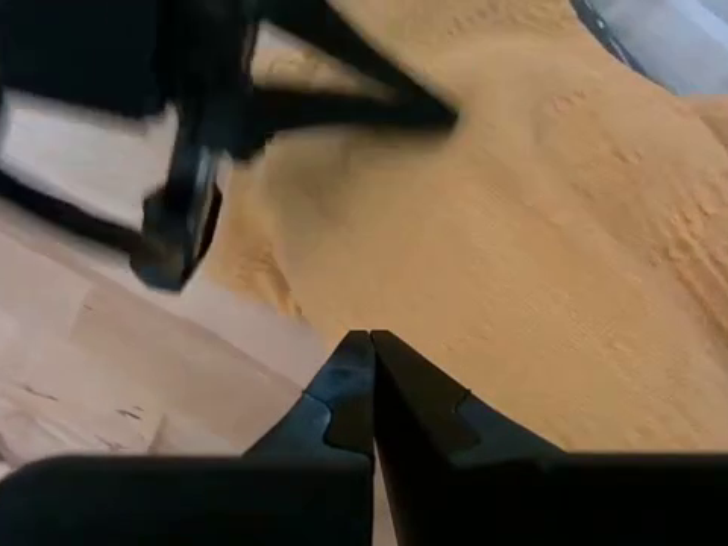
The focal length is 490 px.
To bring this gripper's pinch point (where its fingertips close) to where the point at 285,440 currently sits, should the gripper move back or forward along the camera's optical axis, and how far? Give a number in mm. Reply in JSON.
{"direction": "back", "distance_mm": 50}

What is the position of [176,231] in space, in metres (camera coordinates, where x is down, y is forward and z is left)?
(-0.015, 0.167, 0.065)

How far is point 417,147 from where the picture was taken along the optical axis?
19.9 centimetres

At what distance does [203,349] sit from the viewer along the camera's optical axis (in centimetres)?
28.1

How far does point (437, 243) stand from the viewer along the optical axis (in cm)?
19.5

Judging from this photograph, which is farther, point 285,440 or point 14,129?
point 14,129

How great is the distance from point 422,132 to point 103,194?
0.729 ft

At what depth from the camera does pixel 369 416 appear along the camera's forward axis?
0.220ft

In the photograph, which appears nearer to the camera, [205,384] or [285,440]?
[285,440]

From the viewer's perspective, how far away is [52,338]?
0.30 metres

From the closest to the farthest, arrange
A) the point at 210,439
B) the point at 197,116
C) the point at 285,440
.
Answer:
the point at 285,440 < the point at 197,116 < the point at 210,439

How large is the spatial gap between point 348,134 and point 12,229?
255mm

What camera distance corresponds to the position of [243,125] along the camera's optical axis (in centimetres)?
16.1

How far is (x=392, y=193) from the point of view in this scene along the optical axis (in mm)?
202

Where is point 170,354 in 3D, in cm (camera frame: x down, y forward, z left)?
(4.8, 28.4, 11.5)

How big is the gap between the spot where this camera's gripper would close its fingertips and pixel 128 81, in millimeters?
92

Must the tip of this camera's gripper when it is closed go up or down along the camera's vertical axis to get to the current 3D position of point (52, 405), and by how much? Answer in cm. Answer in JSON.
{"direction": "down", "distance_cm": 6.4}

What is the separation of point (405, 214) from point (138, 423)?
0.20 metres

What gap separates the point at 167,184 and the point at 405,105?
0.291 ft

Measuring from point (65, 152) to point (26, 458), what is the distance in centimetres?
19.9

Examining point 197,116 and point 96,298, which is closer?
point 197,116

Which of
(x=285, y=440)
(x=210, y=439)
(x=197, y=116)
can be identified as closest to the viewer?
(x=285, y=440)

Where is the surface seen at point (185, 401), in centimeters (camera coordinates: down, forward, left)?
(7.4, 27.8, 10.4)

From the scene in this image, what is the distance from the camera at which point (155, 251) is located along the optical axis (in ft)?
0.55

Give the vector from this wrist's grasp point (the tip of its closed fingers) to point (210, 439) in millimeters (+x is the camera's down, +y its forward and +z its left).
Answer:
(75, 163, 89)

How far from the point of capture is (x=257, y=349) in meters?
0.28
